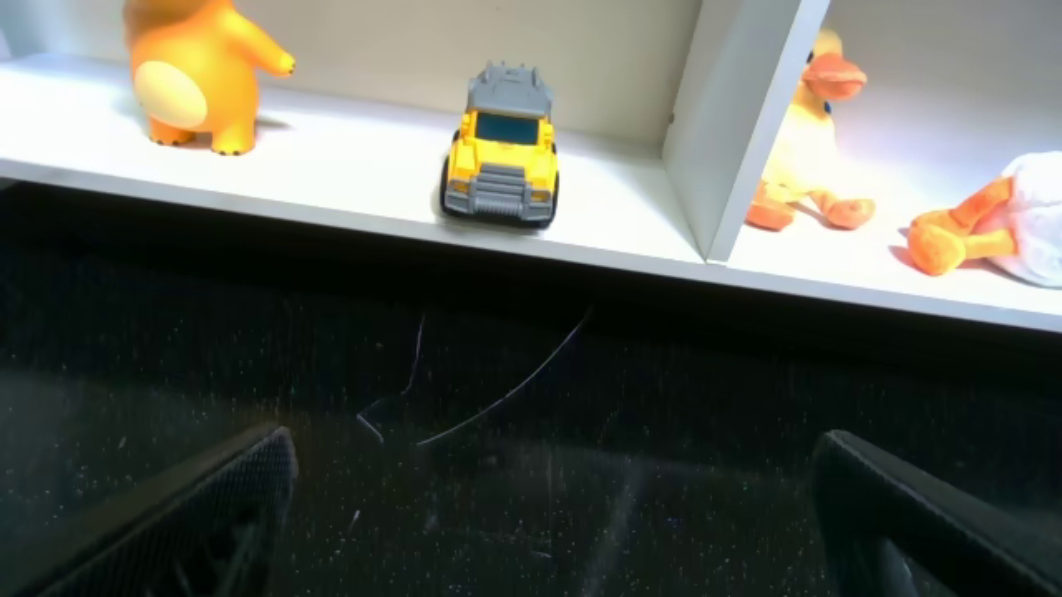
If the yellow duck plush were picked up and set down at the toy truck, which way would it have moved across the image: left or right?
left
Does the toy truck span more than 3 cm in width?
yes
